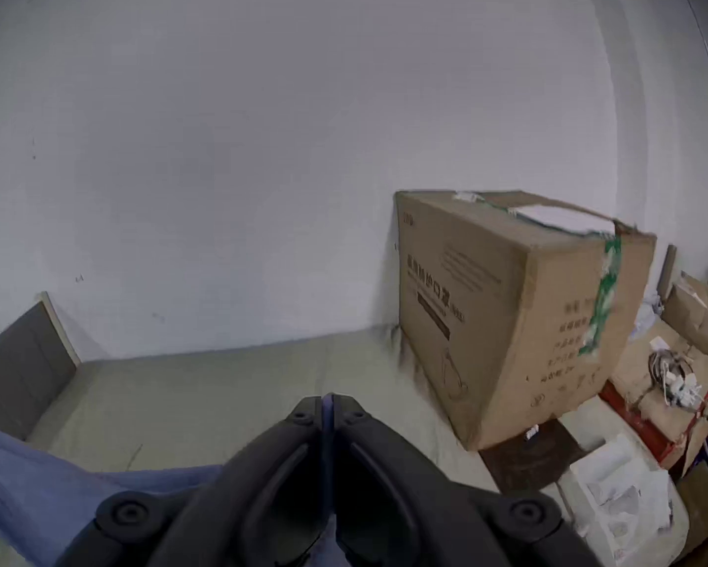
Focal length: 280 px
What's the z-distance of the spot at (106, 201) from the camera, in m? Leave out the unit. 0.678
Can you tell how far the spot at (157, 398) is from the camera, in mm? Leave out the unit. 723
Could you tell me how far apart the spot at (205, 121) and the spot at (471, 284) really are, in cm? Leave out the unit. 84.8
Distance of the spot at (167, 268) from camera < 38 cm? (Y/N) N
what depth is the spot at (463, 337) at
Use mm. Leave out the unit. 593
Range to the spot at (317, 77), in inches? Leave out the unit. 27.1
